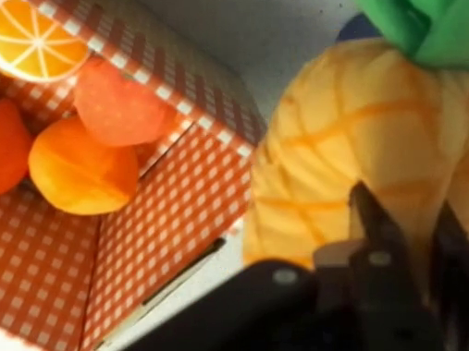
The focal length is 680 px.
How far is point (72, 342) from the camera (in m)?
0.37
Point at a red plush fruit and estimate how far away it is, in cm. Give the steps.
Position in the image: (128, 117)
Opposite edges: (76, 84), (160, 137)
Apparent size = √((160 − 76)² + (137 − 84)²) = 99 px
Actual size ≈ 4.8 cm
Depth = focal length × actual size / apparent size = 680 × 4.8 / 99 = 33.0 cm
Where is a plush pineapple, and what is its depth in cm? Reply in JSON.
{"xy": [390, 120], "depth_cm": 15.8}
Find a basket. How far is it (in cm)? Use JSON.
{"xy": [41, 270], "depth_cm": 37.9}
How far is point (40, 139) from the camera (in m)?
0.36
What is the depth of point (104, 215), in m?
0.42
